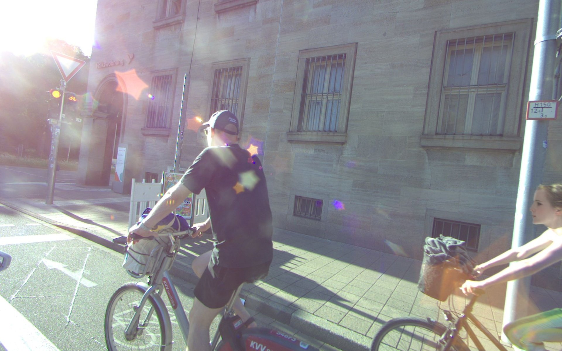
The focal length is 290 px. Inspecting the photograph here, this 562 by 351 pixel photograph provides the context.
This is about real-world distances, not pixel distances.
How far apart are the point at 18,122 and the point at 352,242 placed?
4938 cm

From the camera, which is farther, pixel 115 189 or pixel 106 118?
pixel 106 118

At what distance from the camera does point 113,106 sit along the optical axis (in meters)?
14.5

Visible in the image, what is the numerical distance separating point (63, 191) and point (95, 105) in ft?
14.9

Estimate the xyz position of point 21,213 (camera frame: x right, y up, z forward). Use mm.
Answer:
(-6449, -729, 7140)

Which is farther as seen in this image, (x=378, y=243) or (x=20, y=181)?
(x=20, y=181)

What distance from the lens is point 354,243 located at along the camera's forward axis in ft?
22.5

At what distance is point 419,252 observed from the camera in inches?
241

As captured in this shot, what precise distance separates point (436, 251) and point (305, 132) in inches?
159

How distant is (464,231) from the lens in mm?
5889

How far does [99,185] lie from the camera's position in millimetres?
14090

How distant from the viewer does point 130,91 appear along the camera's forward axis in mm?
12133

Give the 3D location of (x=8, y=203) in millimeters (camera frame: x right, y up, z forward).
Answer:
(-7648, -542, 8065)

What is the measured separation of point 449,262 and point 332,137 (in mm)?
3669

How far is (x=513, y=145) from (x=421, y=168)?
1.59 metres

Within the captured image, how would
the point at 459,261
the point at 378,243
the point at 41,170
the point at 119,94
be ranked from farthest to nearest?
the point at 41,170, the point at 119,94, the point at 378,243, the point at 459,261

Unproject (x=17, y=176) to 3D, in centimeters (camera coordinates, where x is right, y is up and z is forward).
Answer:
(-1408, 36, 1535)

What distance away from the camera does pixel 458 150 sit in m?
5.81

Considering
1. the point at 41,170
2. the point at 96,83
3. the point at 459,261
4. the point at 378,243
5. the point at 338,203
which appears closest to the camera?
the point at 459,261

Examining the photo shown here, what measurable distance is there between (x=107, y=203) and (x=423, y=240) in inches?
368

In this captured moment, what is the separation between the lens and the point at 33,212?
7.37m

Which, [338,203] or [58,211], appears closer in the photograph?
[338,203]

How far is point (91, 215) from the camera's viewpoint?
7.49 m
